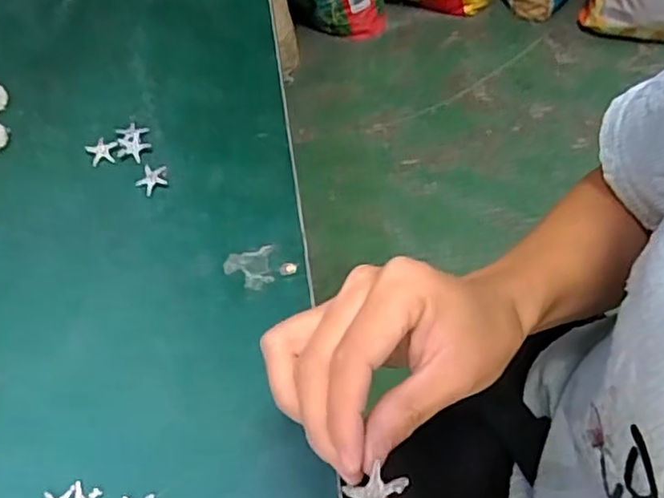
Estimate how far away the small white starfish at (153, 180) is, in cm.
44.7
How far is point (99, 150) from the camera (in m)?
0.46
